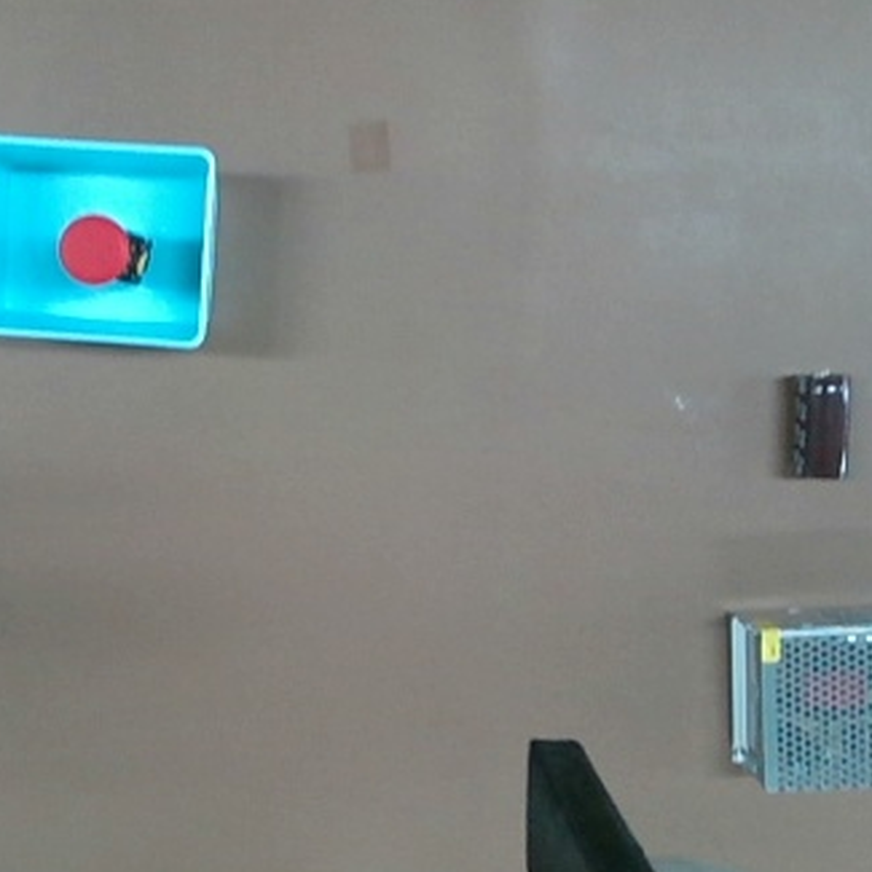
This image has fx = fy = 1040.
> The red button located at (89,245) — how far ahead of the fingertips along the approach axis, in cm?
around 40.0 cm
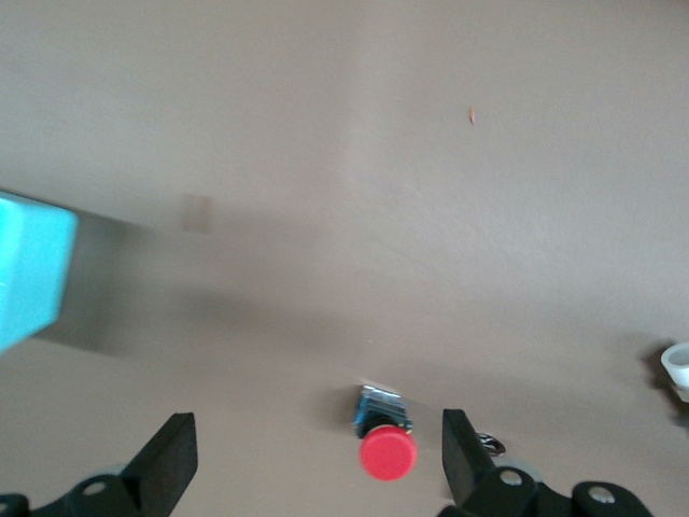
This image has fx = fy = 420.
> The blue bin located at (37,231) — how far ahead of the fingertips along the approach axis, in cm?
around 12.6 cm
